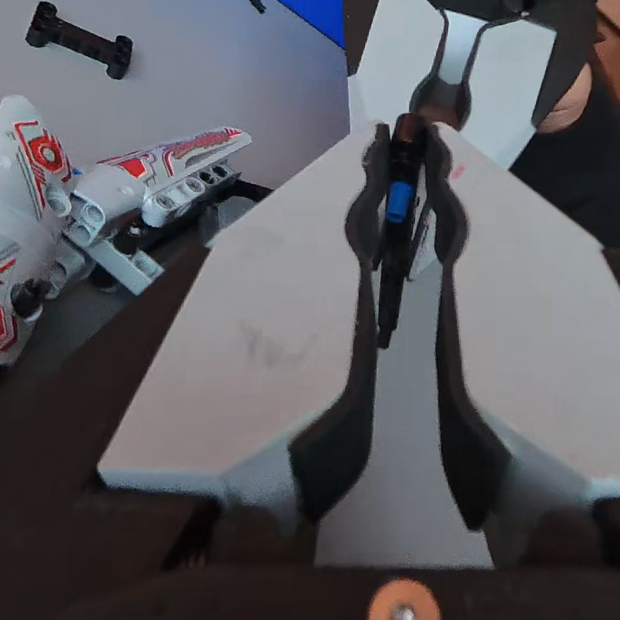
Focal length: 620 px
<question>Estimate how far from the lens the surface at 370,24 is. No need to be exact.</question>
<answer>0.20 m.</answer>
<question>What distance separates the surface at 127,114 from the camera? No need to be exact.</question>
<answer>0.27 m.</answer>
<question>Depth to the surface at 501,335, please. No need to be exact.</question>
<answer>0.08 m.</answer>
